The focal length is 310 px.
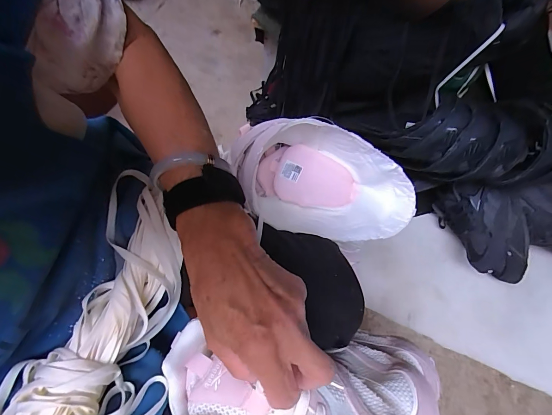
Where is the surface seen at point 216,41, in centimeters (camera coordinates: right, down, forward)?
(-19.8, -55.3, 104.1)

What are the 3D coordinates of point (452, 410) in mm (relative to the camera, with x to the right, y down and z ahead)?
(354, 405, 624)

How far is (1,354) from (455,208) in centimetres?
74.9

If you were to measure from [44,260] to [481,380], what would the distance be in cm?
78.9

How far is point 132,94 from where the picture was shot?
256mm

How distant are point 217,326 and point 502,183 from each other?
24.95 inches

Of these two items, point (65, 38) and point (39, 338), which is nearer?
point (65, 38)

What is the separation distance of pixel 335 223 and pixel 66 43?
1.049 feet

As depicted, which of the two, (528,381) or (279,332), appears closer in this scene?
(279,332)

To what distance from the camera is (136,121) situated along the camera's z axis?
256 millimetres

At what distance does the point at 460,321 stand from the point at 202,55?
1015mm

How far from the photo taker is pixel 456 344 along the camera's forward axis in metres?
0.670

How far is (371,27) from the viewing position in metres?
0.518

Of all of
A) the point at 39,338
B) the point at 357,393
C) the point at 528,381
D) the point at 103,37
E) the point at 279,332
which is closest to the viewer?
the point at 279,332

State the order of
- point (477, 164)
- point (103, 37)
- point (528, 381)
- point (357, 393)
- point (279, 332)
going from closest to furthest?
point (279, 332)
point (103, 37)
point (357, 393)
point (477, 164)
point (528, 381)

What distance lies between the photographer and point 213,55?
0.984 meters

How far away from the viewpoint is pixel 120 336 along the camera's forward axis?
29.5 cm

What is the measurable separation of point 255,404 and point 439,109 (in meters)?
0.565

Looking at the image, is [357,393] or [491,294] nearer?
[357,393]

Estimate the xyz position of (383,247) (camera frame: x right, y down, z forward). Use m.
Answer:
(0.261, 0.097, 0.756)

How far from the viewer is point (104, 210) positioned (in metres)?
0.330

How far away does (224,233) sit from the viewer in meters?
0.223

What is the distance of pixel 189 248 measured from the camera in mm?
221
